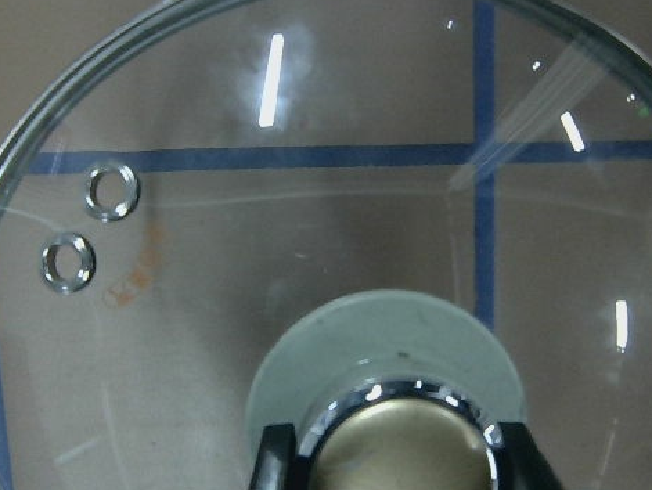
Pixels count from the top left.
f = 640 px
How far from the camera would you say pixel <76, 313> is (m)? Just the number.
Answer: 0.310
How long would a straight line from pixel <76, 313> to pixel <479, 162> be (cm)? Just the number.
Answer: 20.6
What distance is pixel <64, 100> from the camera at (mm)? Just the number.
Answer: 187
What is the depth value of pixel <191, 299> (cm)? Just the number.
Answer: 31.0
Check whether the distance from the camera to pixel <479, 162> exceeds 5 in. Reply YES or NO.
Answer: YES
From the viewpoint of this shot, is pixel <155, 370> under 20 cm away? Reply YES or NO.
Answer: NO
